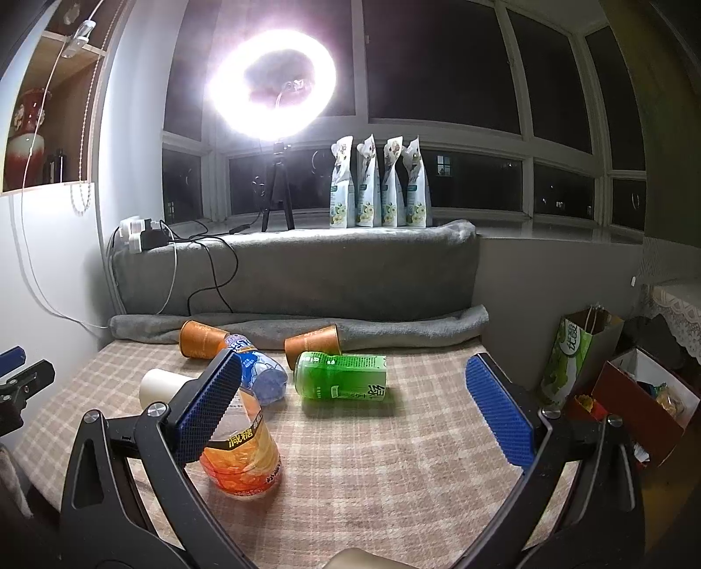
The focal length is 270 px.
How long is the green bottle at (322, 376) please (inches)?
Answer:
4.6 inches
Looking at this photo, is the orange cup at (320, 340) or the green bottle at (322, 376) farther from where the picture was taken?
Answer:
the orange cup
